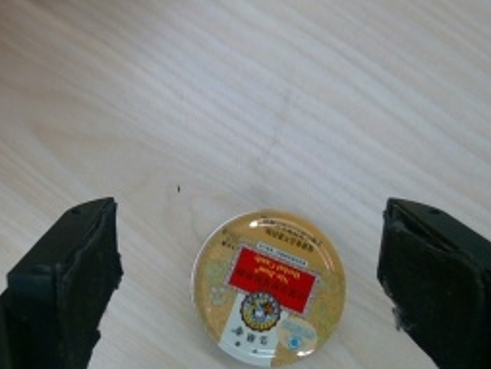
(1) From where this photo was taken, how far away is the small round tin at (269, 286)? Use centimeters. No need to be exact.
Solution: 19
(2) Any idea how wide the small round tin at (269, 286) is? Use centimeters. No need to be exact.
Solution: 7
